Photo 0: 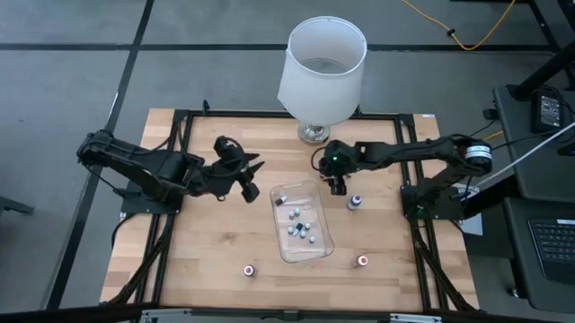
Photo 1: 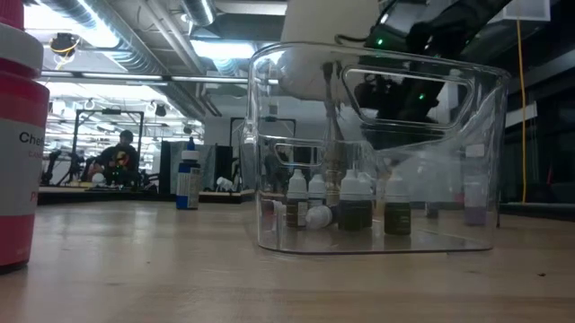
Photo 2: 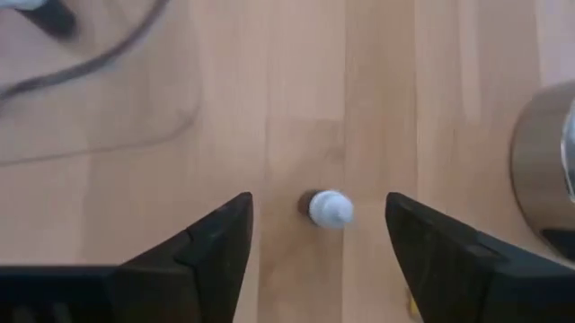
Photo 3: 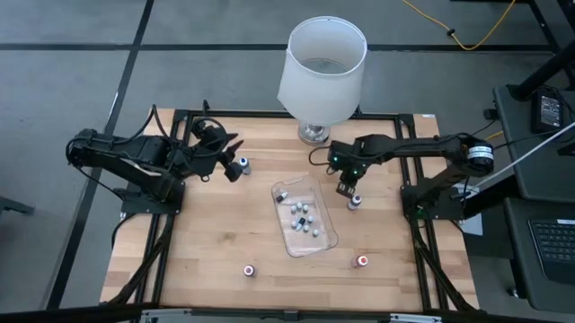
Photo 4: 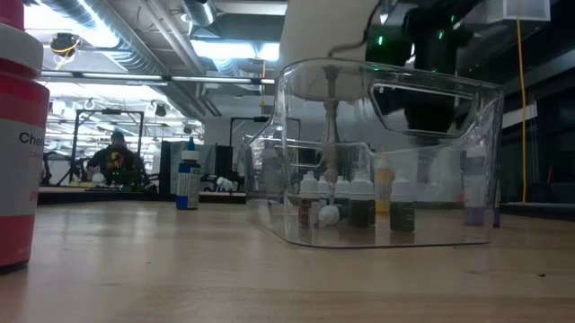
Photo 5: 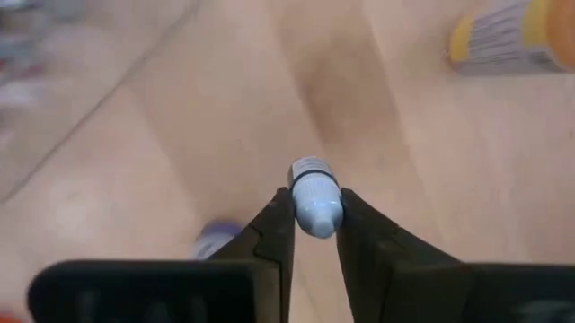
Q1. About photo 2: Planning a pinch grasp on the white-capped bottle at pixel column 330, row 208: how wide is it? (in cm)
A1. Approximately 2.4 cm.

